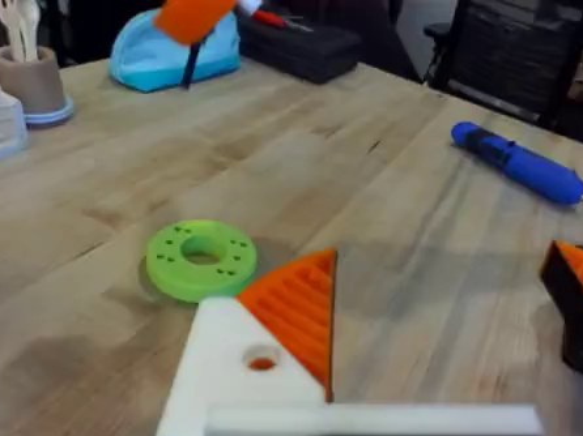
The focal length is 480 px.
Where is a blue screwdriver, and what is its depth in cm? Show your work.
Location: (528, 169)
Endpoints: (516, 180), (530, 152)
Size in the image = √((530 − 516)² + (180 − 152)²) = 31 px
Physical size ≈ 4.1 cm
Depth = focal length × physical size ÷ size in the image = 480 × 4.1 ÷ 31 = 63.5 cm
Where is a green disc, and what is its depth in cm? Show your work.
Location: (200, 252)
Endpoints: (147, 261), (255, 261)
Size in the image = 255 − 147 = 108 px
Physical size ≈ 8.4 cm
Depth = focal length × physical size ÷ size in the image = 480 × 8.4 ÷ 108 = 37.3 cm
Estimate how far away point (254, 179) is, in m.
0.532
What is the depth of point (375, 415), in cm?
8.7
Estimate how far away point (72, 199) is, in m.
0.440
